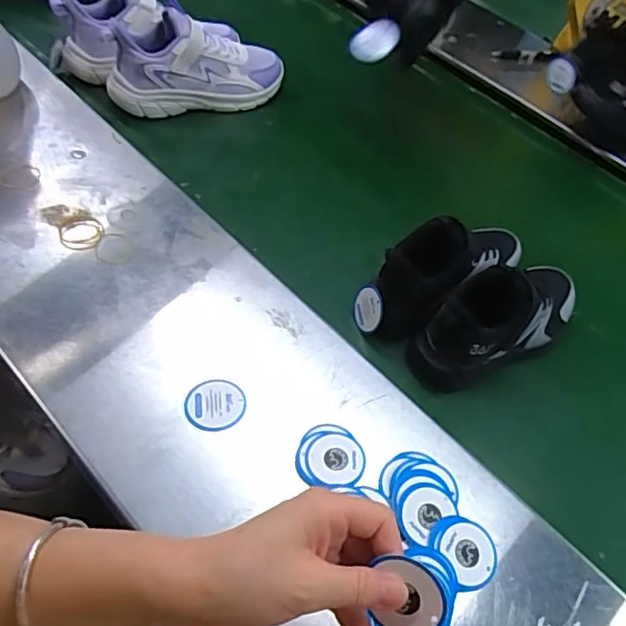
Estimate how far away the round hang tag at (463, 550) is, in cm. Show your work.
Endpoints: (444, 518), (488, 583)
Real span ≈ 6.0 cm
Span in pixels = sqrt((488 - 444)^2 + (583 - 518)^2) = 78 px
Focal length ≈ 570 px
Depth = focal length * real span / span in pixels = 570 * 6.0 / 78 = 43.8 cm
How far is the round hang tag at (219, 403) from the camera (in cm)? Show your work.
Endpoints: (183, 406), (246, 406)
Real span ≈ 5.2 cm
Span in pixels = 246 - 183 = 63 px
Depth = focal length * real span / span in pixels = 570 * 5.2 / 63 = 47.0 cm
